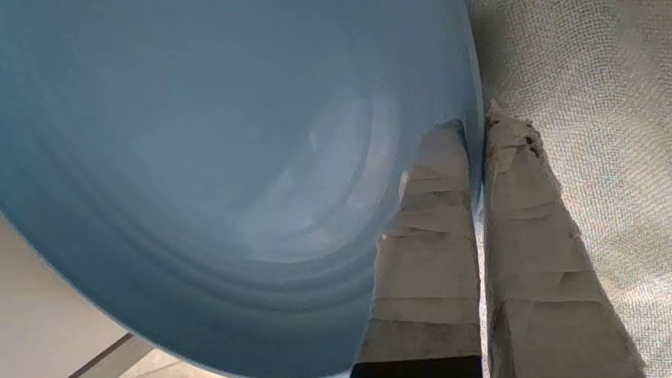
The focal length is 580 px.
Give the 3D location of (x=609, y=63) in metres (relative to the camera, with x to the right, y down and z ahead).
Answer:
(0.052, -0.024, 0.101)

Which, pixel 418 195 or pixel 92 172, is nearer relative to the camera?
pixel 418 195

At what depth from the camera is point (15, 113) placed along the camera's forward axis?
22.1 centimetres

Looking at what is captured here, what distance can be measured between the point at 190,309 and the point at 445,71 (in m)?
0.14

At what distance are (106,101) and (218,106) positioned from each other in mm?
49

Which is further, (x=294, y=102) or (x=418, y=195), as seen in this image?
(x=294, y=102)

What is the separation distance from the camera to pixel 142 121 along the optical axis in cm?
21.8

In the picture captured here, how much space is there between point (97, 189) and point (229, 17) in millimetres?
98

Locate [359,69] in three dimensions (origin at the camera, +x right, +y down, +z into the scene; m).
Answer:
(0.007, -0.031, 0.150)

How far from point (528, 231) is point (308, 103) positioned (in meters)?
0.09

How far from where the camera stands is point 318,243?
200 millimetres

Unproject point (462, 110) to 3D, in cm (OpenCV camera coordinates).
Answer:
(2.9, -1.8, 12.8)

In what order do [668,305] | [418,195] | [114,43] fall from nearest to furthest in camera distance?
[418,195] → [668,305] → [114,43]

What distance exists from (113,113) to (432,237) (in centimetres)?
16.1

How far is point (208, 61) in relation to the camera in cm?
18.6

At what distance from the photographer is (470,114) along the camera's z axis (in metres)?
0.12

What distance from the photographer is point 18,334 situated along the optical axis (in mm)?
283

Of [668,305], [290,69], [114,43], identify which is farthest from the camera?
[114,43]

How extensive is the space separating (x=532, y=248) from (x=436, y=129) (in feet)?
0.15

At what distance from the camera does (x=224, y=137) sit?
202 millimetres

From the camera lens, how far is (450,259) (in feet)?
0.30

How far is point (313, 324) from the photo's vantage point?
20.2cm

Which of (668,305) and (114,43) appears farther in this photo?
(114,43)
